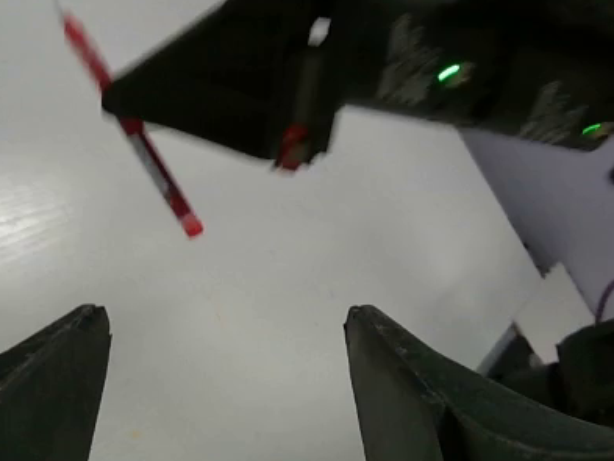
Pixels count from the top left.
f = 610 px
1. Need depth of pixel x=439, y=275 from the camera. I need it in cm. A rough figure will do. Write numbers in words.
sixty-three centimetres
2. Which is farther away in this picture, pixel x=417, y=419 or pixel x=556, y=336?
pixel x=556, y=336
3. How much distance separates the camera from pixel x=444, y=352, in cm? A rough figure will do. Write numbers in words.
fifty-eight centimetres
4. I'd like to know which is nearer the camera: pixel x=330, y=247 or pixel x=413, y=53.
pixel x=413, y=53
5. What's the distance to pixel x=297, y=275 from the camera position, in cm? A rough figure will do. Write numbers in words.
forty-eight centimetres
